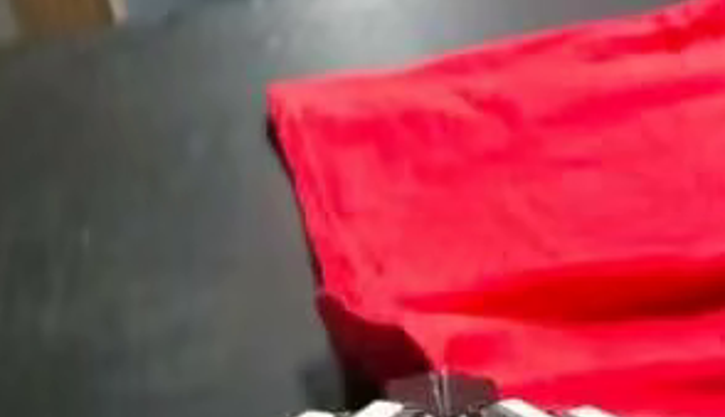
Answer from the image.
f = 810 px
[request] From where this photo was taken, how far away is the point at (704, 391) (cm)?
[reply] 26.0 cm.
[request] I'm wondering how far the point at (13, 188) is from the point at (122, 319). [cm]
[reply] 14.3 cm.
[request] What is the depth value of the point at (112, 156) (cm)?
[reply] 45.0 cm.
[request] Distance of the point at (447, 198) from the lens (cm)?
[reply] 36.6 cm.
